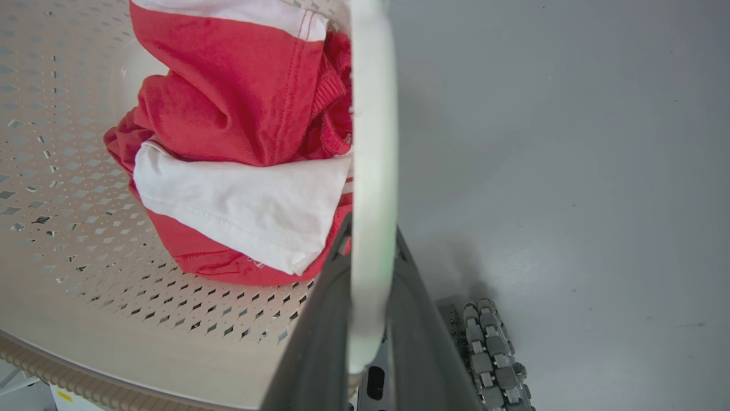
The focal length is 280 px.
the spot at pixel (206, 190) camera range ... 194 mm
